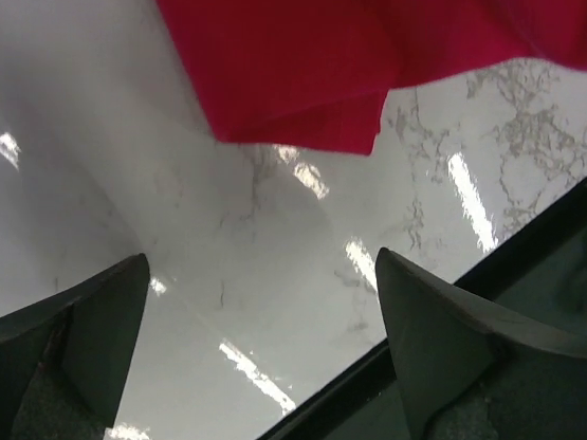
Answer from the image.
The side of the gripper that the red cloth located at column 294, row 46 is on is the right.
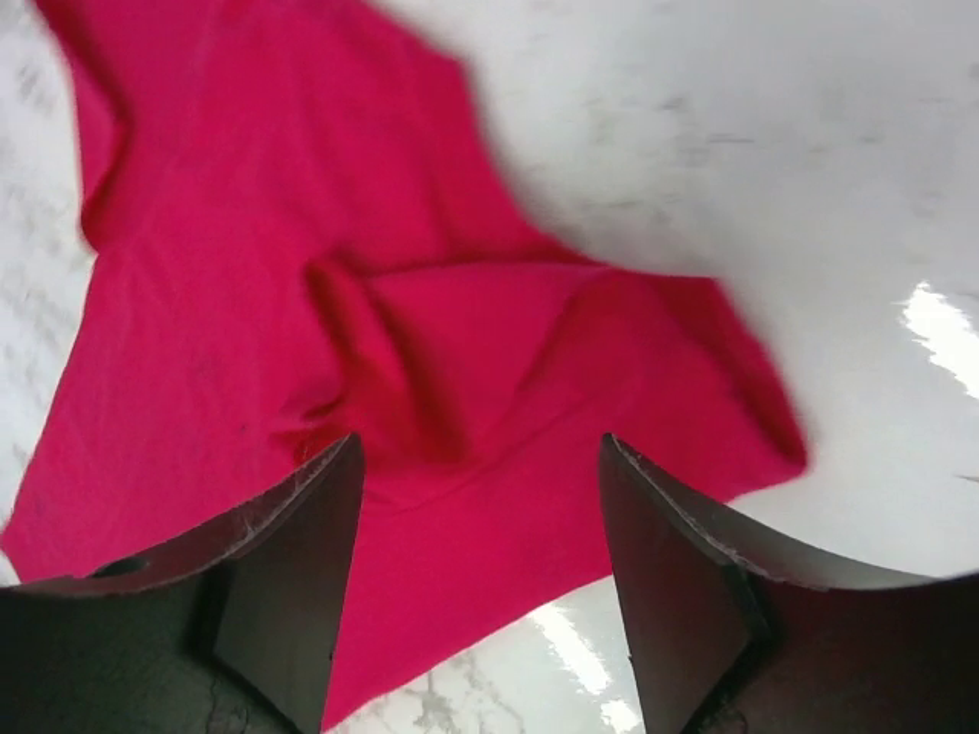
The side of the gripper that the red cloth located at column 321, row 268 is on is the left.
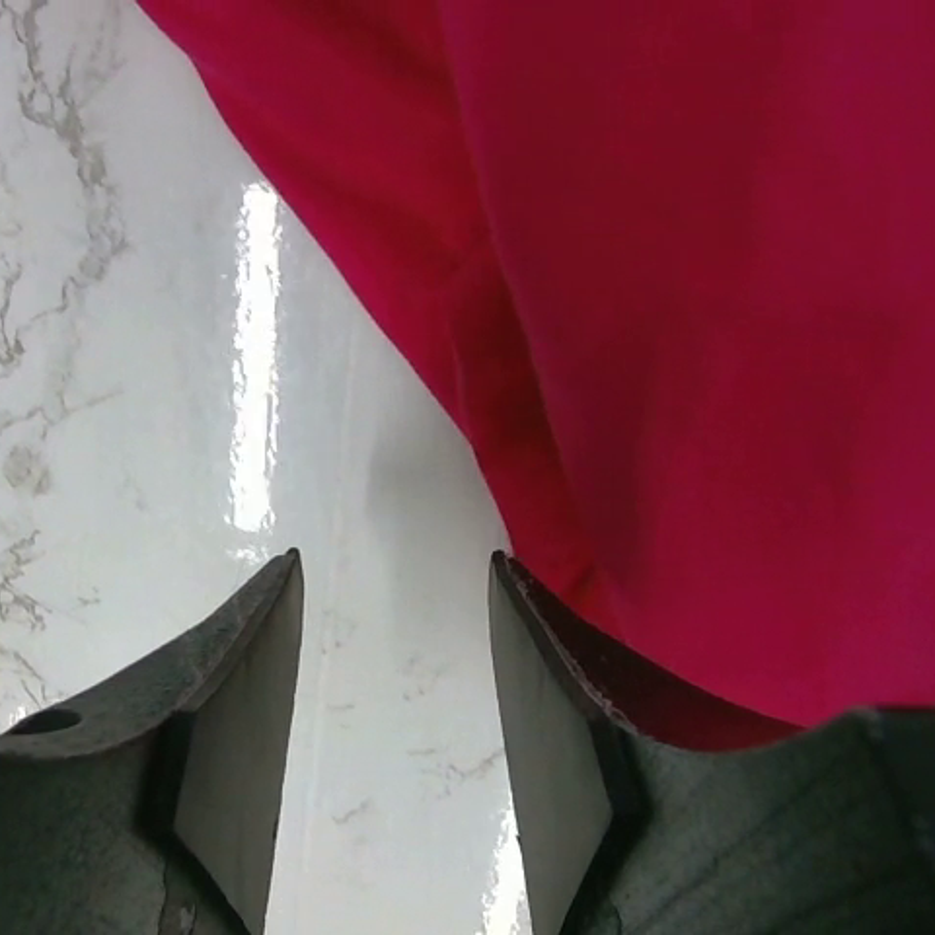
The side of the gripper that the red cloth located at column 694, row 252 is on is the right.
